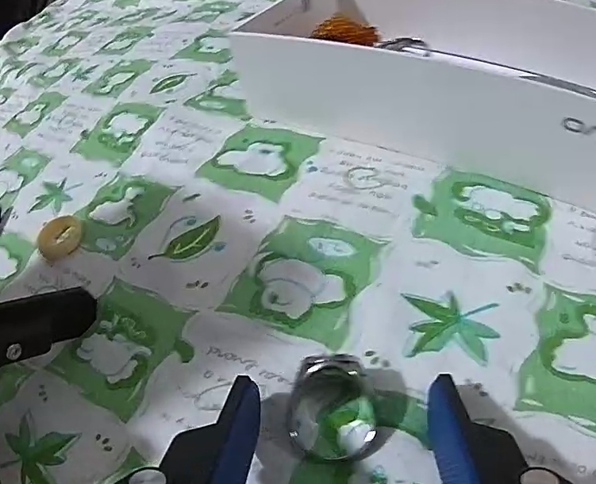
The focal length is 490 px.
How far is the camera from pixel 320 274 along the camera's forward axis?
0.514 feet

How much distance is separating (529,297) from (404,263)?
4.1cm

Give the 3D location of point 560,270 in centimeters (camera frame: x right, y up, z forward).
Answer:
(8.4, -0.9, 14.0)

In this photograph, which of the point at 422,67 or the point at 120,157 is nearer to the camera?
the point at 422,67

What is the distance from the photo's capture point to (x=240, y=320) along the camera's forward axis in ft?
0.493

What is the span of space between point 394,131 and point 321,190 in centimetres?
3.8

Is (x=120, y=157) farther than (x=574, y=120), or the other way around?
(x=120, y=157)

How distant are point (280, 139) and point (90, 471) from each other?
5.98 inches

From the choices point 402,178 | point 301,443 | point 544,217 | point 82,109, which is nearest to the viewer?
point 301,443

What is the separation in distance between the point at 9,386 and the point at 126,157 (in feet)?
0.406

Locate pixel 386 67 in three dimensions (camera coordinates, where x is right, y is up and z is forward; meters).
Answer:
(0.031, 0.064, 0.168)

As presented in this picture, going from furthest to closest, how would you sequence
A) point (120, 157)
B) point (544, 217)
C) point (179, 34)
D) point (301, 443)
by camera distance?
point (179, 34), point (120, 157), point (544, 217), point (301, 443)

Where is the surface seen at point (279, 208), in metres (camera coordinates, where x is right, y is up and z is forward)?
(-0.007, 0.013, 0.181)

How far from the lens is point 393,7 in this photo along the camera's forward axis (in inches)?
9.59

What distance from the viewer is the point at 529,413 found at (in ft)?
0.367

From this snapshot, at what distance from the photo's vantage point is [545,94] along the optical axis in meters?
0.138

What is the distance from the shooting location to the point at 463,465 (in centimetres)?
8.0

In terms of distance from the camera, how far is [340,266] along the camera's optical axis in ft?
0.516

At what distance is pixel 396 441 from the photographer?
115 mm

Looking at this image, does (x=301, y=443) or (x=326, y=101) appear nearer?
(x=301, y=443)

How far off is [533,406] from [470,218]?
71mm

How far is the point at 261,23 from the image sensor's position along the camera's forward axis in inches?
8.47

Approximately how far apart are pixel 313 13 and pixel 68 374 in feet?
0.687
